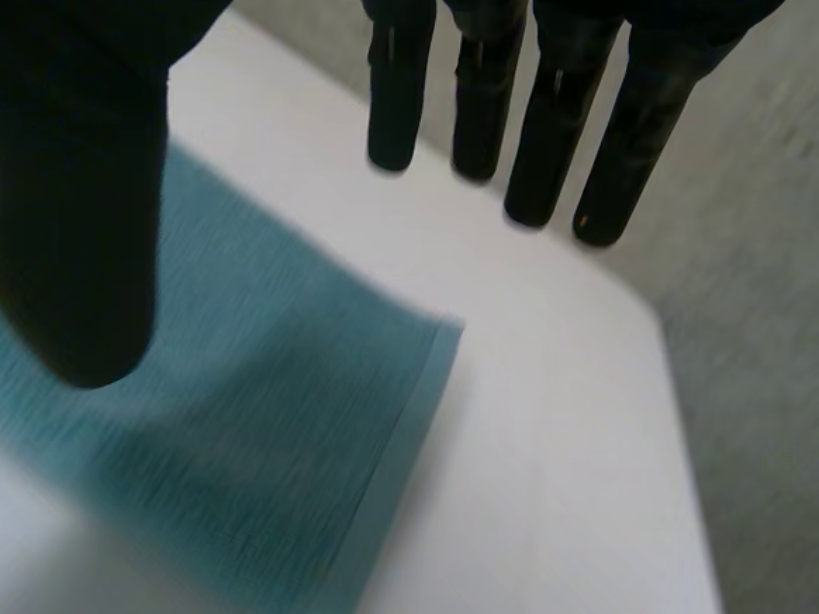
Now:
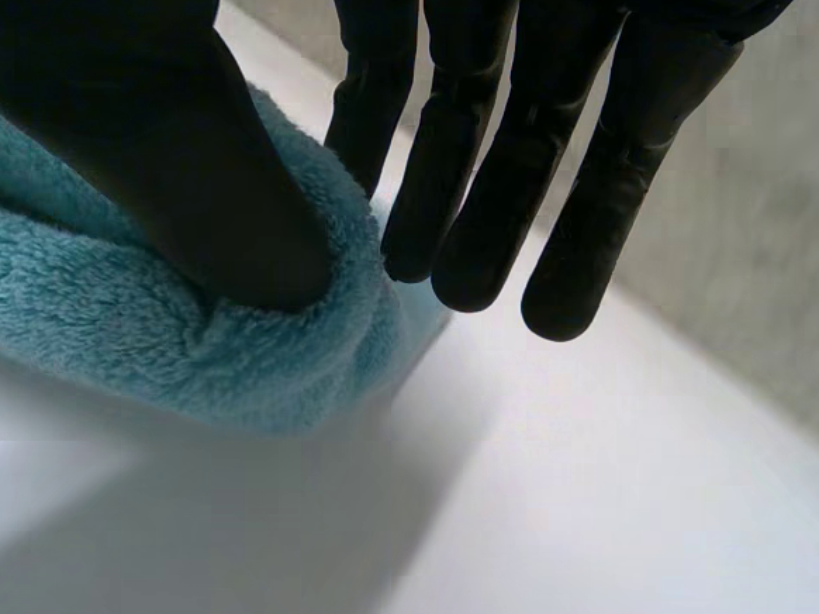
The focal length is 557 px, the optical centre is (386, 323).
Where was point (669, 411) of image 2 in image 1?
[422, 242]
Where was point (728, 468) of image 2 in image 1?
[467, 284]
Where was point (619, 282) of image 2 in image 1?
[429, 139]
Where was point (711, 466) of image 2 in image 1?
[447, 282]
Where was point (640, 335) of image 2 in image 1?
[428, 184]
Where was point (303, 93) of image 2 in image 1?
out of view
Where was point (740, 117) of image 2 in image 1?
out of view
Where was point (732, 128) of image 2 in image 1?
out of view
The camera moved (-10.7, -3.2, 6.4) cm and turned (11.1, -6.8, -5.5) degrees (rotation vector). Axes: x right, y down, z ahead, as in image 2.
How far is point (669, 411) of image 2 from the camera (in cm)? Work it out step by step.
In image 1: (422, 242)
Lens distortion: small
With the camera's turn undone = (422, 242) rotated by (-11.1, 6.8, 5.5) degrees = (491, 357)
Shift in x = 491 − 669 = -178 px
Pixels from centre = 491 − 386 = 105 px
Depth = (focal length × move right − pixels from centre × move ahead) ÷ shift = (557 × (-10.7) − 105 × 6.4) ÷ (-178) = (-5959.9 − 672) ÷ (-178) = -6631.9 ÷ (-178) = 37.3 cm
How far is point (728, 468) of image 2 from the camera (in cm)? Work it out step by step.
In image 1: (467, 284)
Lens distortion: small
With the camera's turn undone = (467, 284) rotated by (-11.1, 6.8, 5.5) degrees = (535, 404)
Shift in x = 535 − 728 = -193 px
Pixels from centre = 535 − 386 = 149 px
Depth = (focal length × move right − pixels from centre × move ahead) ÷ shift = (557 × (-10.7) − 149 × 6.4) ÷ (-193) = (-5959.9 − 953.6) ÷ (-193) = -6913.5 ÷ (-193) = 35.8 cm
